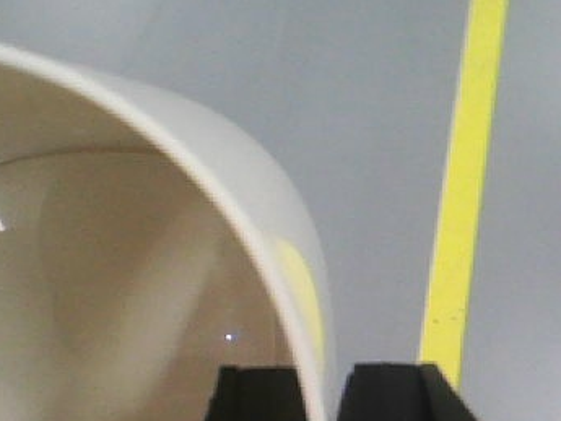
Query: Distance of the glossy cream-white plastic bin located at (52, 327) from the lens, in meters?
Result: 0.206 meters
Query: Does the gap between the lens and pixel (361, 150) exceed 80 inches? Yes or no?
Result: no
